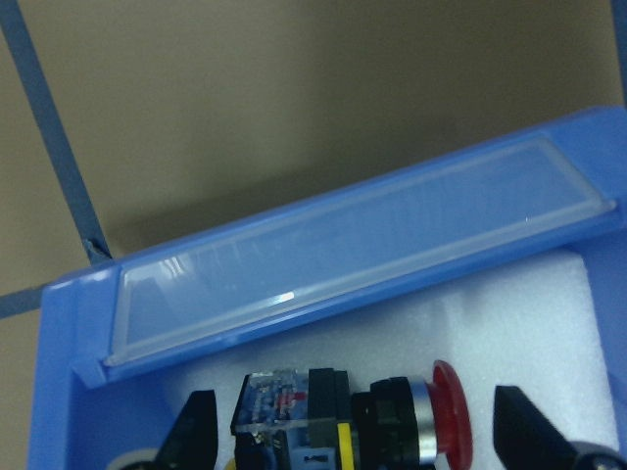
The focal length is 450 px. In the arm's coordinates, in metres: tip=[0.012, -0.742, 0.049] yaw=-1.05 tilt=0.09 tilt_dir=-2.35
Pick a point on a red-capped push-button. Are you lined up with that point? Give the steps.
Red-capped push-button: pixel (392, 431)
Spot straight below the gripper: (351, 399)
Offset right in the picture ~ 0.012 m
Offset up in the picture ~ -0.003 m
Picture right, in the arm's axes = (cos(yaw), sin(yaw)) = (cos(-1.05), sin(-1.05)) = (0.498, -0.867)
Picture up, in the arm's axes = (-sin(yaw), cos(yaw)) = (0.867, 0.498)
Move = offset right * picture right + offset up * picture up = 0.012 * (0.498, -0.867) + (-0.003) * (0.867, 0.498) = (0.003, -0.012) m
Target = tip + move = (0.012, -0.742) + (0.003, -0.012) = (0.015, -0.754) m
Distance to move = sqrt(0.003**2 + (-0.012)**2) = 0.012 m
Lined up (within 0.02 m)? 0.012 < 0.02, so yes
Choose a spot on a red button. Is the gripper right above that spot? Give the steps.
Red button: pixel (445, 427)
Spot straight below the gripper: (351, 399)
Offset right in the picture ~ 0.030 m
Offset up in the picture ~ -0.002 m
Picture right, in the arm's axes = (cos(yaw), sin(yaw)) = (cos(-1.05), sin(-1.05)) = (0.498, -0.867)
Picture up, in the arm's axes = (-sin(yaw), cos(yaw)) = (0.867, 0.498)
Move = offset right * picture right + offset up * picture up = 0.030 * (0.498, -0.867) + (-0.002) * (0.867, 0.498) = (0.013, -0.027) m
Target = tip + move = (0.012, -0.742) + (0.013, -0.027) = (0.025, -0.769) m
Distance to move = sqrt(0.013**2 + (-0.027)**2) = 0.030 m
Lined up (within 0.02 m)? 0.030 >= 0.02, so no
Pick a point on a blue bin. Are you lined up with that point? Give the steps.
Blue bin: pixel (58, 391)
Spot straight below the gripper: (351, 399)
Offset right in the picture ~ -0.088 m
Offset up in the picture ~ 0.019 m
Picture right, in the arm's axes = (cos(yaw), sin(yaw)) = (cos(-1.05), sin(-1.05)) = (0.498, -0.867)
Picture up, in the arm's axes = (-sin(yaw), cos(yaw)) = (0.867, 0.498)
Move = offset right * picture right + offset up * picture up = -0.088 * (0.498, -0.867) + 0.019 * (0.867, 0.498) = (-0.027, 0.086) m
Target = tip + move = (0.012, -0.742) + (-0.027, 0.086) = (-0.015, -0.656) m
Distance to move = sqrt((-0.027)**2 + 0.086**2) = 0.090 m
Lined up (within 0.02 m)? 0.090 >= 0.02, so no
